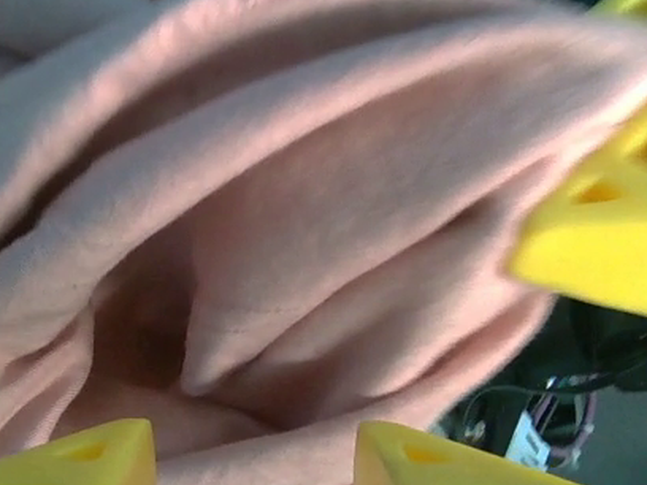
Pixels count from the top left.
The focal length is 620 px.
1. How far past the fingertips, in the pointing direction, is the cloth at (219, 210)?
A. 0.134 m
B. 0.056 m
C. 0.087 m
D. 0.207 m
B
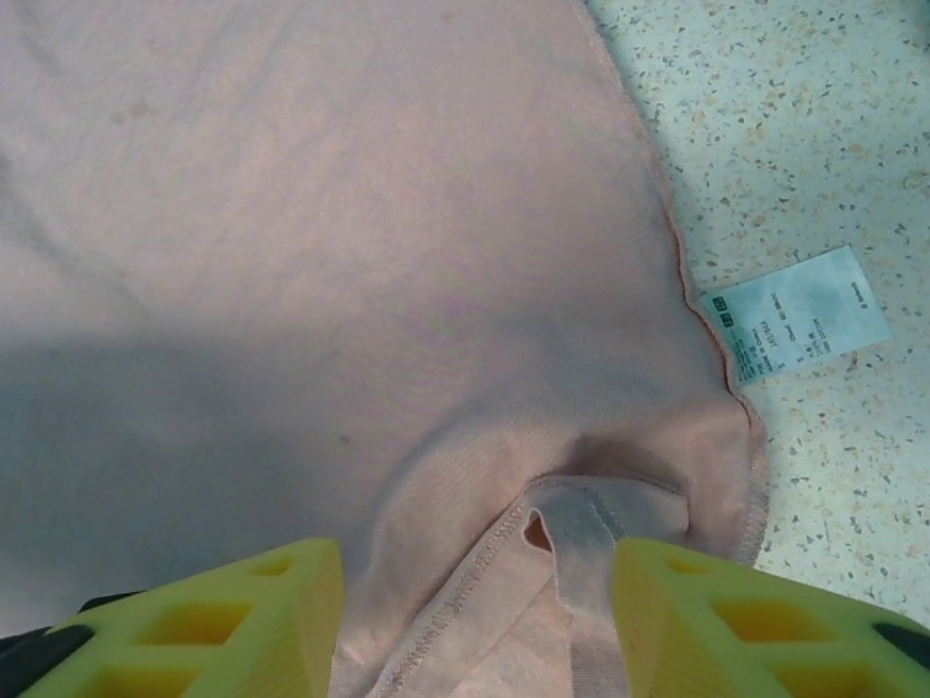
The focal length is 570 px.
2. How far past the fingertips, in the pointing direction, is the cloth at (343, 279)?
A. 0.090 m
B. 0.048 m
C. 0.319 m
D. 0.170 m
D
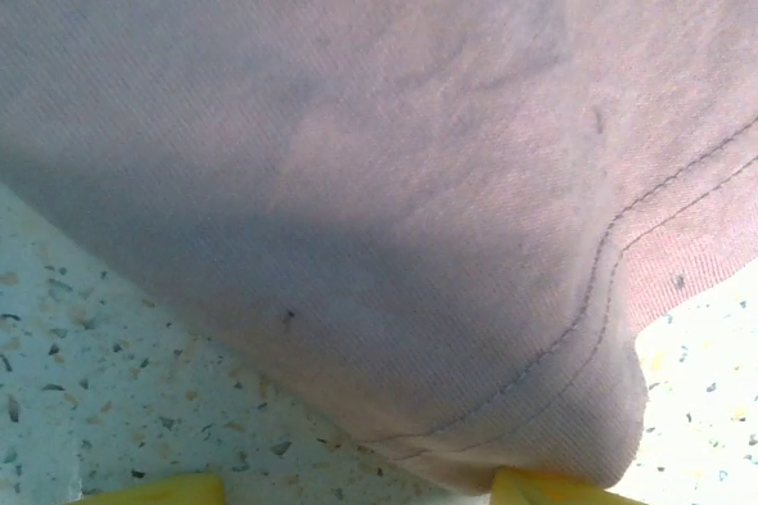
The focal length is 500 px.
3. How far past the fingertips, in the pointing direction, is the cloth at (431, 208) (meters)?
0.011 m.
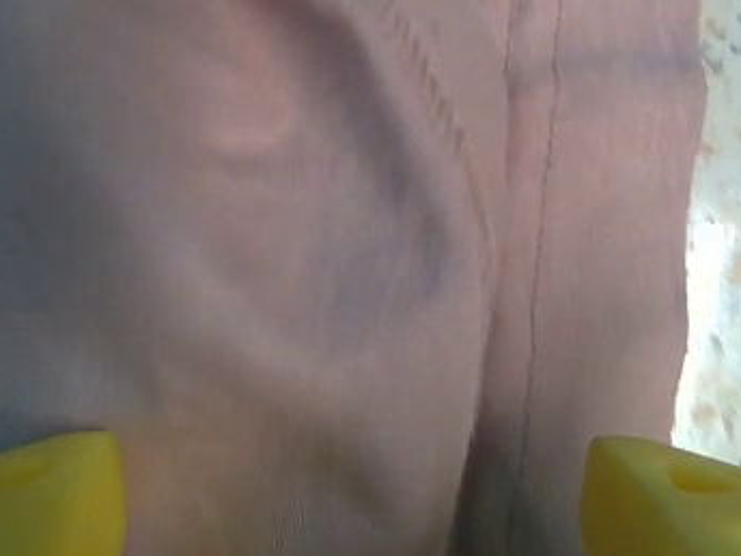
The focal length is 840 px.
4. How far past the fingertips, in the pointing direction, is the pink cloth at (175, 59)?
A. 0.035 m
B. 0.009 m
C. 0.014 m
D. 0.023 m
A
